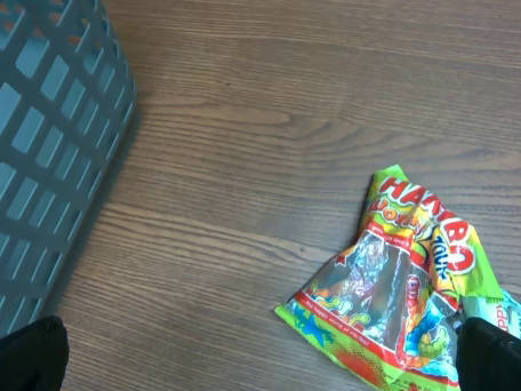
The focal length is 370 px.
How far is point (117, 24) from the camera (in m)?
0.418
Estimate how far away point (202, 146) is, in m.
0.360
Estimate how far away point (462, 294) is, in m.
0.256
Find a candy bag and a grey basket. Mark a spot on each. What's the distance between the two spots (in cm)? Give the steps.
Candy bag: at (374, 310), depth: about 26.6 cm
Grey basket: at (13, 96), depth: about 19.8 cm
Difference across the image: about 25.4 cm
Depth difference = 26.6 - 19.8 = 6.8 cm
Total distance = sqrt(difference across the image^2 + depth difference^2) = sqrt(25.4^2 + 6.8^2) = 26.3 cm
